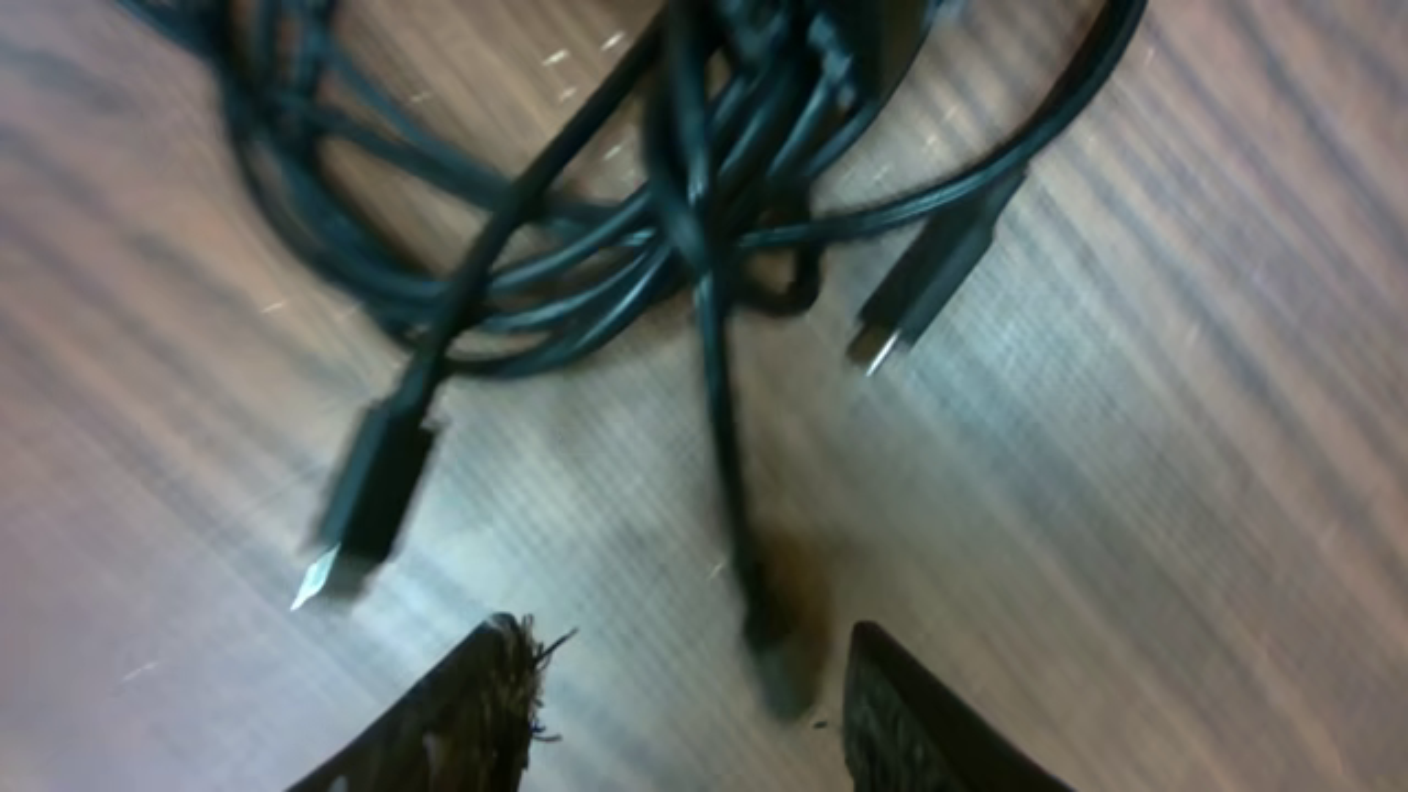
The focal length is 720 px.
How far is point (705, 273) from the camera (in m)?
0.114
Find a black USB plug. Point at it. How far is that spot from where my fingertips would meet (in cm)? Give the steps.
Where the fingertips would meet: pixel (696, 654), depth: about 9.5 cm
Black USB plug: pixel (916, 289), depth: about 12.1 cm
Ahead = object depth - fingertip depth = 12.1 - 9.5 = 2.6 cm
Right of the fingertips: about 3.7 cm
Down from the fingertips: about -5.2 cm
Straight-line distance = sqrt(ahead^2 + right^2 + down^2) = sqrt(2.6^2 + 3.7^2 + (-5.2)^2) = 6.9 cm
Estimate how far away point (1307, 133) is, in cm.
11.5
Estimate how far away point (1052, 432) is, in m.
0.124
